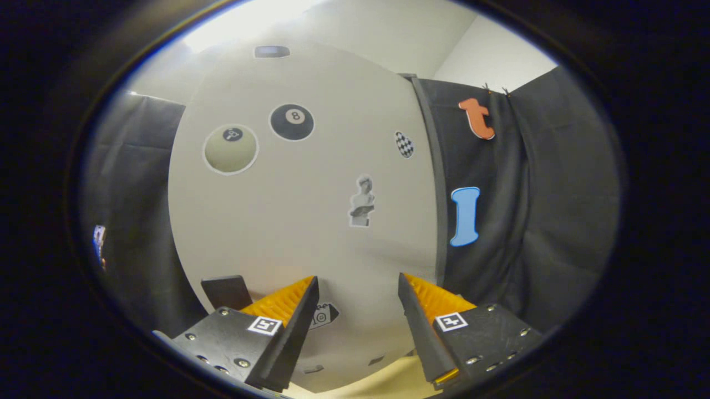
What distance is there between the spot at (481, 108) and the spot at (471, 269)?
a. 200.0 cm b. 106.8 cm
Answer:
b.
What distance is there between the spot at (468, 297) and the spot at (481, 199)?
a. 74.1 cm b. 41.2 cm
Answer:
a.
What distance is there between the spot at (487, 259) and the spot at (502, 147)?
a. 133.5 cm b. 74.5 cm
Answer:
b.
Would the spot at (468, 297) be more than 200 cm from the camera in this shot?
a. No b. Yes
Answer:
a.
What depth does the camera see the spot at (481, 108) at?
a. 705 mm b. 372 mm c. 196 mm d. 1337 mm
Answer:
a.
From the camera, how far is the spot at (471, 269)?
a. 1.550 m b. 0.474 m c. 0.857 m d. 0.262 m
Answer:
c.
